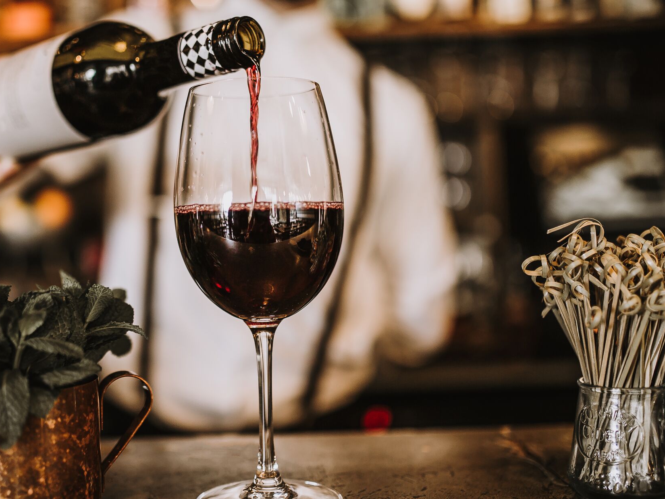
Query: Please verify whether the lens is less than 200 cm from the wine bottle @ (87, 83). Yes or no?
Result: yes
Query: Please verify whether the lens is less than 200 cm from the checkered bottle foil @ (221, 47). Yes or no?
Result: yes
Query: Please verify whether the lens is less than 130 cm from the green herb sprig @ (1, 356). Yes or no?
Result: yes
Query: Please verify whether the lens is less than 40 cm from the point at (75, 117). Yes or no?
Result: no
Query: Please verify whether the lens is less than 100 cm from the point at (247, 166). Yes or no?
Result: yes
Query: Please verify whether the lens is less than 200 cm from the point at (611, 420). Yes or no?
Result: yes
